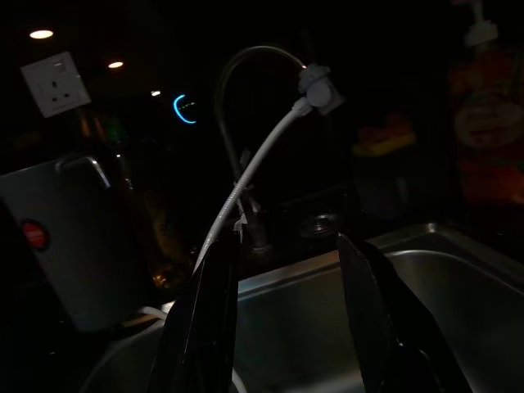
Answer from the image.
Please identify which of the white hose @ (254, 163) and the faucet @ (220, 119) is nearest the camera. The white hose sits closer.
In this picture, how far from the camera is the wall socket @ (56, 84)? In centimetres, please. 49.2cm, roughly.
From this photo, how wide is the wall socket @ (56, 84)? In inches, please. 3.1in
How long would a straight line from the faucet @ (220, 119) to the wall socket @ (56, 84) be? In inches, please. About 10.1in.
